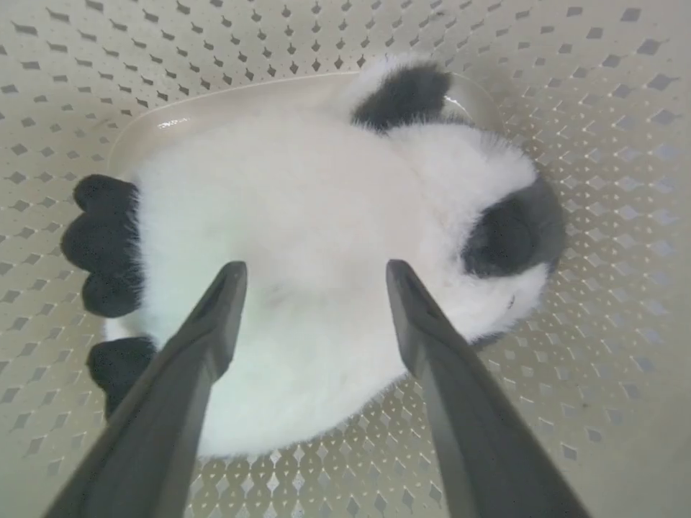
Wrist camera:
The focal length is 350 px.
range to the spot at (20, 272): 15.1 cm
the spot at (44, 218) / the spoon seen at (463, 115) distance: Not in frame
